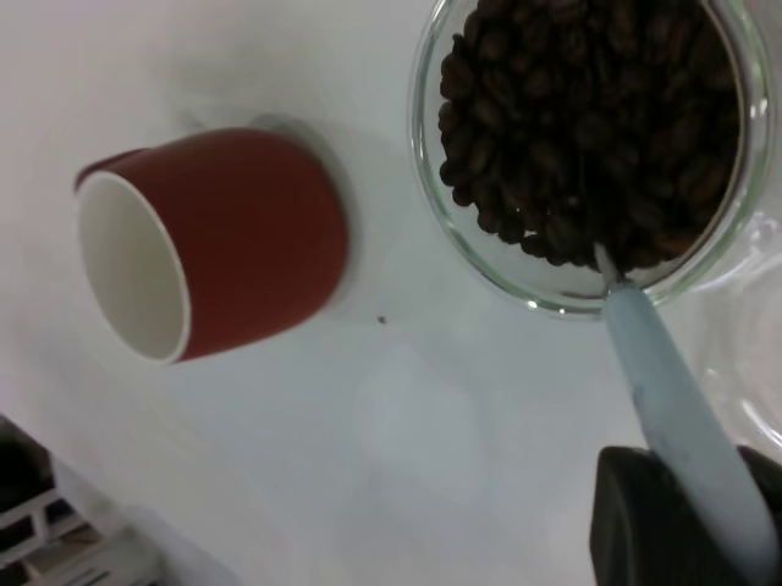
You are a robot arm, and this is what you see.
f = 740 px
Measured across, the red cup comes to 0.11m.
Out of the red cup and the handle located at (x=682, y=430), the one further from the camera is the red cup.
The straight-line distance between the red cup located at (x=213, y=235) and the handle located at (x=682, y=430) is 0.21m.
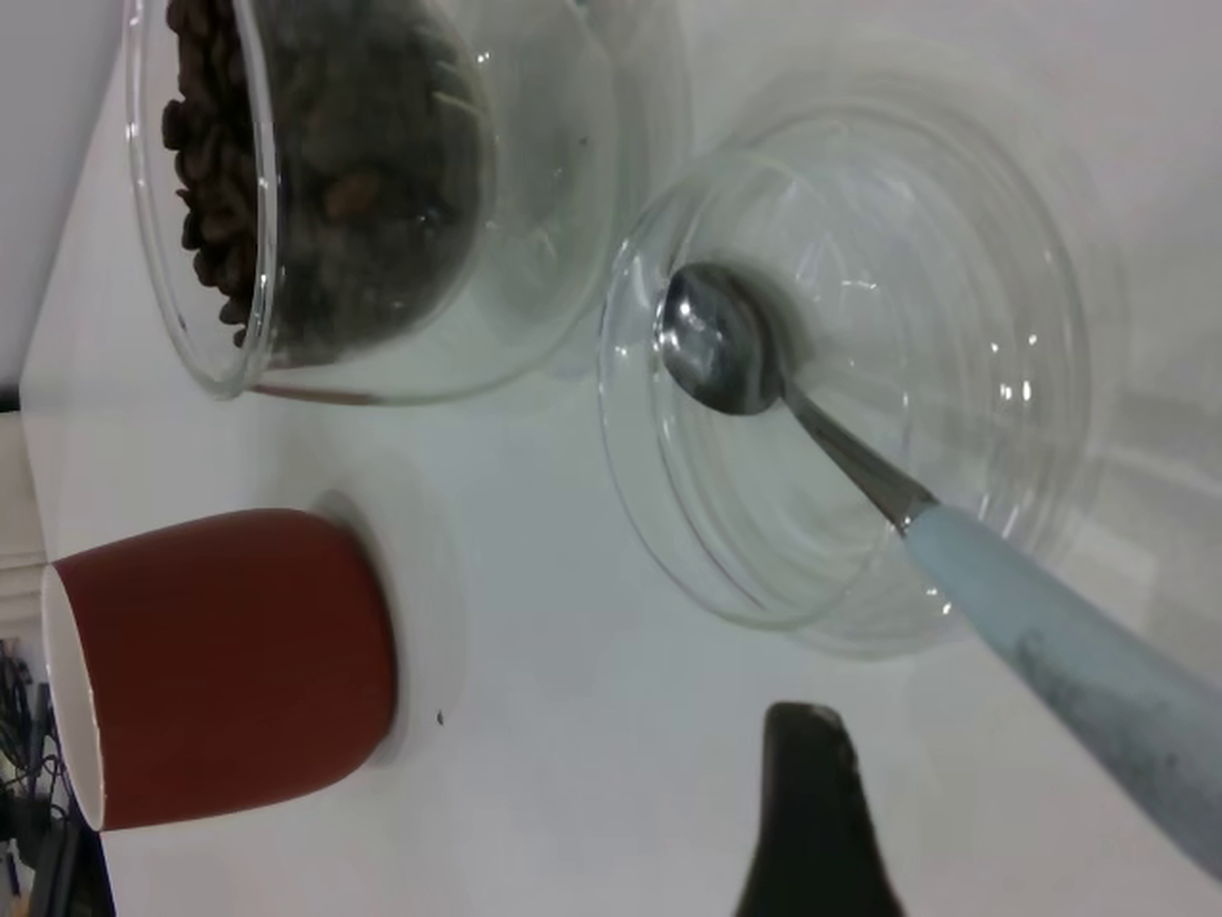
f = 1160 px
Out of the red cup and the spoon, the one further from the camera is the red cup.
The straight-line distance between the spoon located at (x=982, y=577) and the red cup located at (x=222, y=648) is 0.25m.
